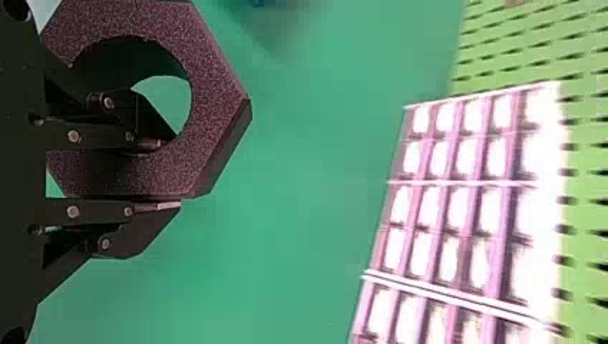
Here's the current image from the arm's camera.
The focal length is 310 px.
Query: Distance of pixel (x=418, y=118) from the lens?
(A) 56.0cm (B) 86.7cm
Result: A
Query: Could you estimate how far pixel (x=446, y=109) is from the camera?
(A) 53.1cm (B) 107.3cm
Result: A
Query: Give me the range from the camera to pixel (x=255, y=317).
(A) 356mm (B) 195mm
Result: A
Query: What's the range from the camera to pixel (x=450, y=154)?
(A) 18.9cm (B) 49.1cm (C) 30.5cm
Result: B
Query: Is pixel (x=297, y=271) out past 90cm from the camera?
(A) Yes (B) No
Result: B
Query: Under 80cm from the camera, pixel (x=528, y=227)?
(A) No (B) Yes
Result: B
